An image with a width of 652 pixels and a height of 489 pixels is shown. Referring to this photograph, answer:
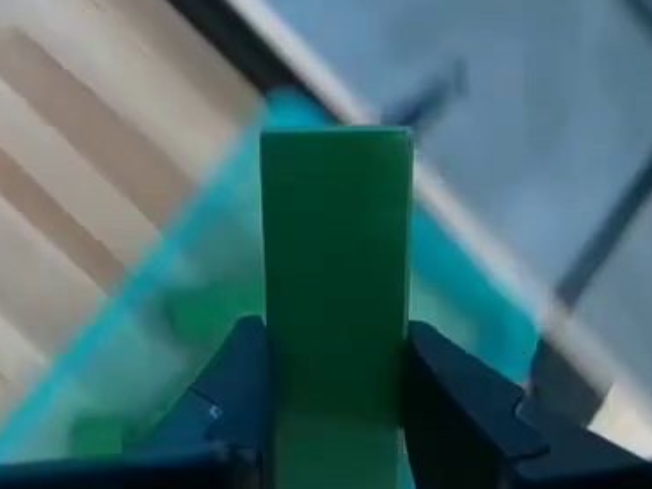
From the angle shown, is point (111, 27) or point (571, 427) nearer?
point (571, 427)

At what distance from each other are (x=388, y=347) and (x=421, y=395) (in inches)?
0.42

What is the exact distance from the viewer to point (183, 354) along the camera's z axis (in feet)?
1.072

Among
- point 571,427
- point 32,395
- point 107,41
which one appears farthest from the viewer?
point 107,41

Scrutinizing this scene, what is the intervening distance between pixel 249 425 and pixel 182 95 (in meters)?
0.306

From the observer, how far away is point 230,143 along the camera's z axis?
1.147 ft

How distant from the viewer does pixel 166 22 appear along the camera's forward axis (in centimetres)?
34.4

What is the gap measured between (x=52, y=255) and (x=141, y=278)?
49mm

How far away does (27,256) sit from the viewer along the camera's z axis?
0.998 ft

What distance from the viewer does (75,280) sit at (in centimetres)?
31.2

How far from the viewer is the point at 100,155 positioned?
0.323m

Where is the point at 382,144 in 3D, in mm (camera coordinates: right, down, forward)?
(8, -15, 87)

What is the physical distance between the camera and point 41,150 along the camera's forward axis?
312 millimetres

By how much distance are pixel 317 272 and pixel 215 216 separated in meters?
0.259

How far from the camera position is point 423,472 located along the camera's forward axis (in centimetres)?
8.7

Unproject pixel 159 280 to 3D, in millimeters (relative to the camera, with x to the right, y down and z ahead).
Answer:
(-96, 20, 327)

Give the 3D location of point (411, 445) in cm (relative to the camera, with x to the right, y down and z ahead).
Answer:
(1.4, 3.2, 9.3)

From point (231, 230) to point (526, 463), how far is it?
29.5 cm

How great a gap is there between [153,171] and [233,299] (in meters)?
0.088

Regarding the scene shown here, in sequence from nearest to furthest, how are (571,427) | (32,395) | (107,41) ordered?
(571,427), (32,395), (107,41)

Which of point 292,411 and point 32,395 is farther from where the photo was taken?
point 32,395

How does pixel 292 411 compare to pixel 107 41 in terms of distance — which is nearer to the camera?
pixel 292 411

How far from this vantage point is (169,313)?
0.327 metres
